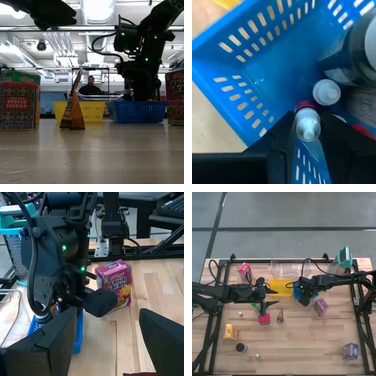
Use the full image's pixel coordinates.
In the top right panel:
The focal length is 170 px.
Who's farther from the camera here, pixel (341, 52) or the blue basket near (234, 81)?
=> The blue basket near (234, 81).
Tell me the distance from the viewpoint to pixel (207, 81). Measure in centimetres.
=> 9.4 centimetres.
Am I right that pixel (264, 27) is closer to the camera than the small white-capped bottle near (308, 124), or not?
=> No.
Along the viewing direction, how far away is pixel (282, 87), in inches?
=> 5.7 inches.
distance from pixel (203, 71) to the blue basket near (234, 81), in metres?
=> 0.028 metres.
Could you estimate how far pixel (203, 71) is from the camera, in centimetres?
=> 9.5 centimetres.
